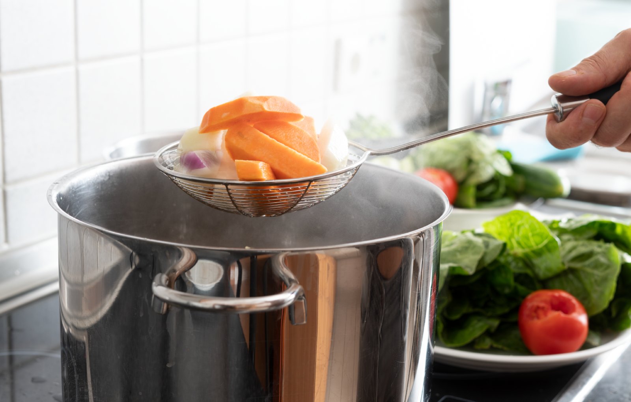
> How wide should I open the fingers to get around the red tomato at pixel (552, 322) in cm?
5.6 cm
> How far does the red tomato at pixel (552, 322) sit from the sliced carrot at pixel (249, 112) in cm?
29.3 cm
> Hey, which is nearer the camera, the red tomato at pixel (552, 322) or the mesh strainer basket?
the mesh strainer basket
> Okay, and how long is the sliced carrot at pixel (249, 112) in cm?
6.2 cm
> what length is the cut vegetable pile at pixel (260, 143)
[cm]
11.0 cm
